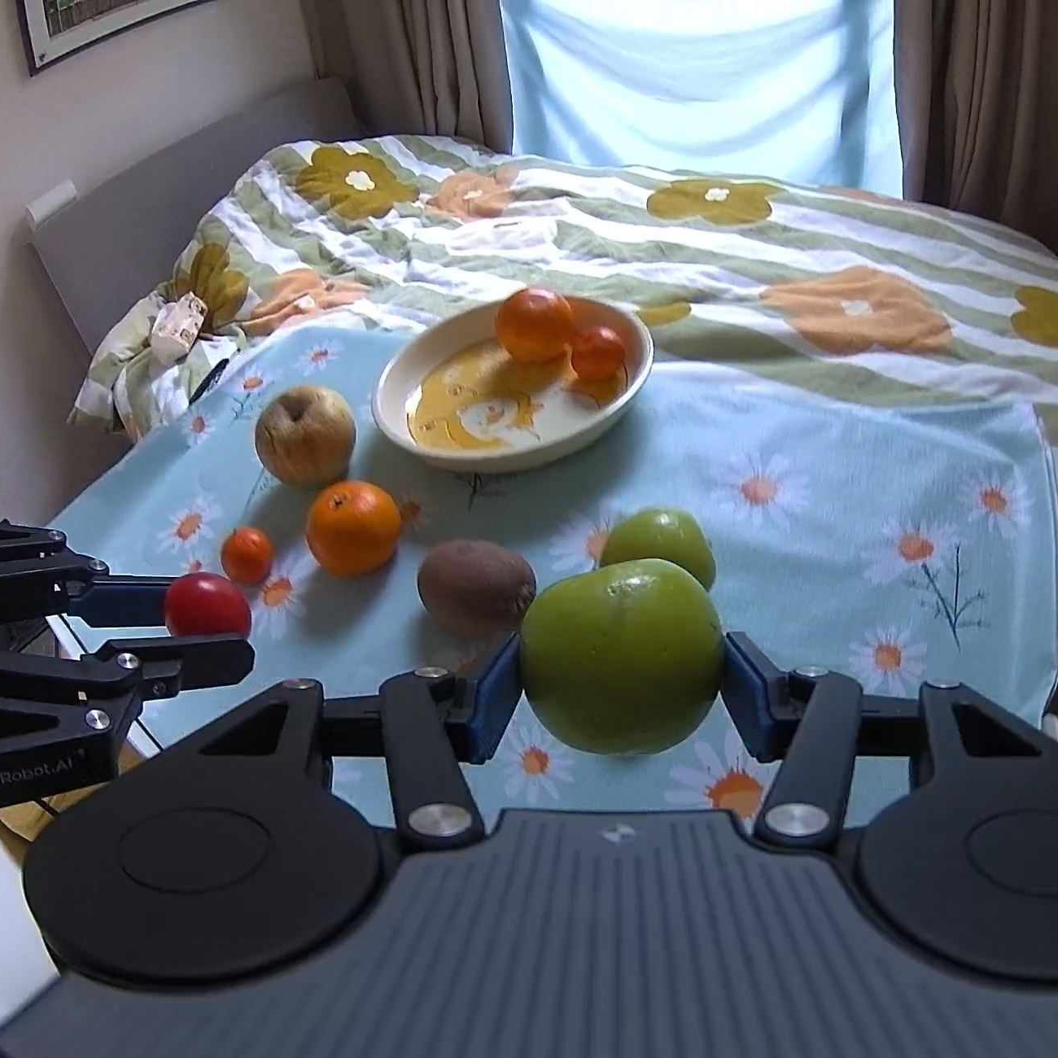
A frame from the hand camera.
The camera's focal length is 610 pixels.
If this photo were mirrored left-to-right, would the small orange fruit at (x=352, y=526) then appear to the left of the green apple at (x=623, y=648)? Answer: no
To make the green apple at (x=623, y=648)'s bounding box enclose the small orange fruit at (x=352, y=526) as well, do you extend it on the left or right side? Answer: left
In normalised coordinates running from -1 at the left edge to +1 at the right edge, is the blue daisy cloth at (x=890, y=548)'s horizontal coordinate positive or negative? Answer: positive
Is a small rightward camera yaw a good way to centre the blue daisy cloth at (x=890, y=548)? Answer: yes
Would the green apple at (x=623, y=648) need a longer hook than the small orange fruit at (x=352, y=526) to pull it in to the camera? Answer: no
